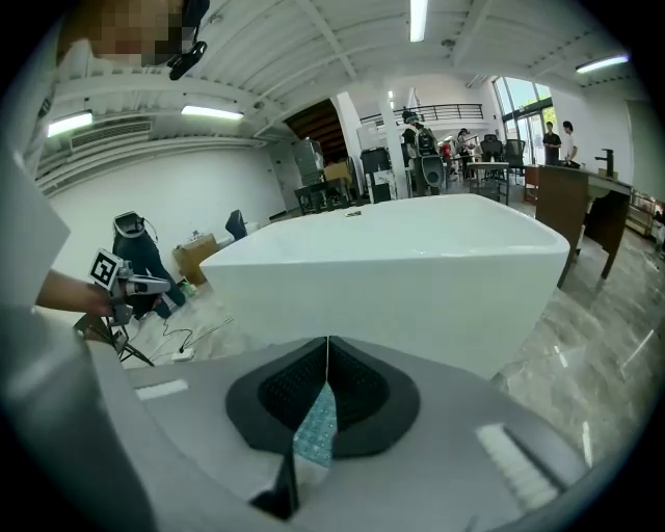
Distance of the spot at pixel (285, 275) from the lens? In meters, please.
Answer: 0.465
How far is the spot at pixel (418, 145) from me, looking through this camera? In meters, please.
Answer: 1.735
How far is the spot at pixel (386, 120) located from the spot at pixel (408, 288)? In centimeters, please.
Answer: 337.0
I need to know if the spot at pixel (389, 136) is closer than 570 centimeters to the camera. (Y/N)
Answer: Y
